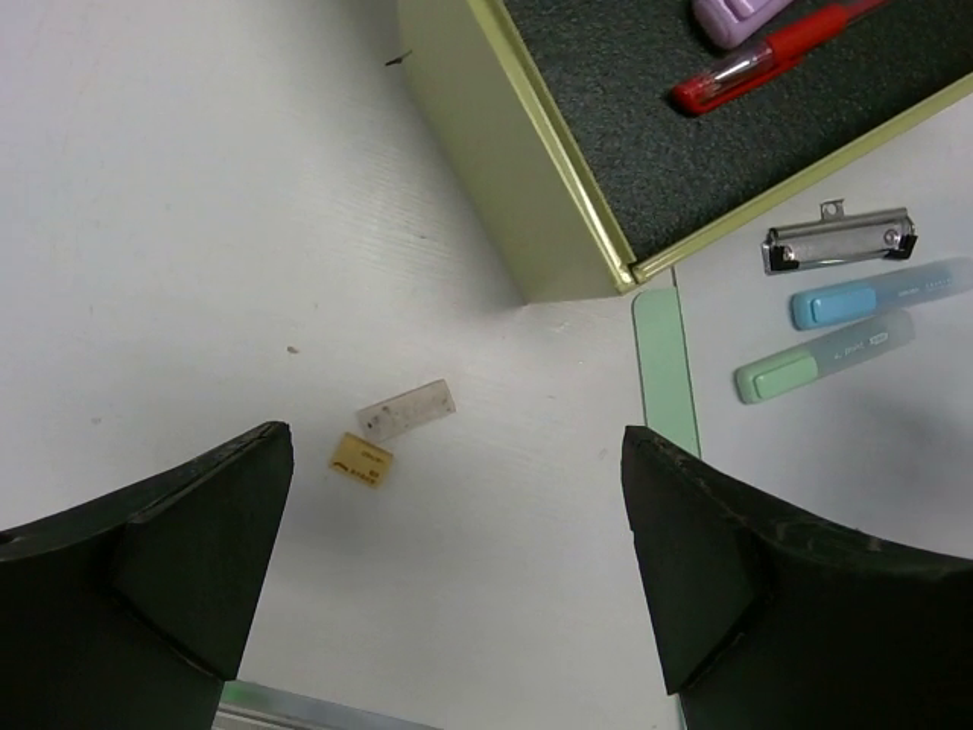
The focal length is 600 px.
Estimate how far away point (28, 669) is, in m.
0.065
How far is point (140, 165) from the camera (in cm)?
33.4
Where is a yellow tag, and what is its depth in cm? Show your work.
Pixel: (359, 460)
Edge pixels: (337, 449), (385, 472)
Span in pixels = sqrt((385 - 337)**2 + (472 - 449)**2) = 53 px
True span ~ 3.1 cm
Depth = focal length * true span / span in pixels = 600 * 3.1 / 53 = 35.1 cm
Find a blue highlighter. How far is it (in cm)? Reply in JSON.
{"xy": [867, 297], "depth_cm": 36.3}
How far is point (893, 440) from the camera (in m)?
0.390
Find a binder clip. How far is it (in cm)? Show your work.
Pixel: (836, 239)
Edge pixels: (834, 201), (841, 263)
Span in pixels = sqrt((841 - 834)**2 + (263 - 201)**2) = 62 px
True span ~ 3.9 cm
Depth = focal length * true span / span in pixels = 600 * 3.9 / 62 = 37.7 cm
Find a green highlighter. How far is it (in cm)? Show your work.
Pixel: (806, 364)
Edge pixels: (737, 390), (911, 321)
Span in pixels = sqrt((911 - 737)**2 + (390 - 321)**2) = 187 px
True span ~ 12.2 cm
Depth = focal length * true span / span in pixels = 600 * 12.2 / 187 = 39.1 cm
